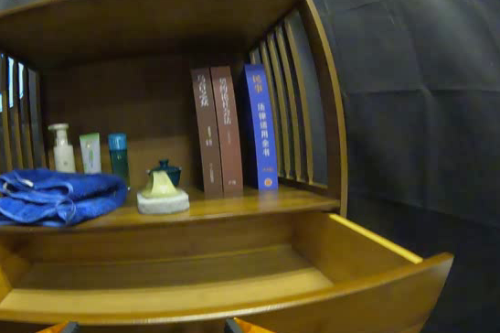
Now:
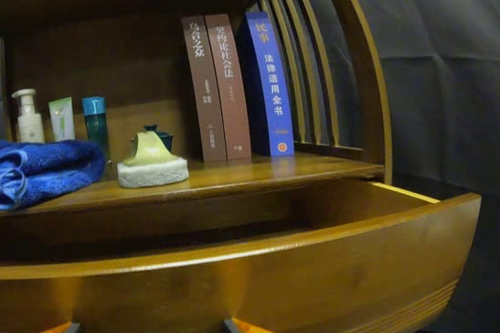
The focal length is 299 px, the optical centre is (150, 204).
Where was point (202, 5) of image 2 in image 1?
[210, 47]
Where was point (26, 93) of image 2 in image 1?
[61, 127]
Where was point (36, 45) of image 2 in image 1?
[66, 79]
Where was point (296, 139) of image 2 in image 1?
[280, 174]
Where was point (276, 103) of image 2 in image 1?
[264, 146]
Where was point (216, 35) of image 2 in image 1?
[218, 86]
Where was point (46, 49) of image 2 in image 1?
[75, 86]
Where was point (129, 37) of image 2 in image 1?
[147, 79]
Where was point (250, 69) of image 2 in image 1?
[245, 115]
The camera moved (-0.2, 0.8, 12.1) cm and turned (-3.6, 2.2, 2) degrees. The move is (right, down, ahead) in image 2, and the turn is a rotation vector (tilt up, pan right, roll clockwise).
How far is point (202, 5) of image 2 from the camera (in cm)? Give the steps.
Same point in image 1: (210, 47)
Lens distortion: too large to triangulate
Estimated depth: about 50.9 cm
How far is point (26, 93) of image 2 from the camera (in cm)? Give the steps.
Same point in image 1: (61, 127)
Lens distortion: too large to triangulate
Estimated depth: about 48.2 cm
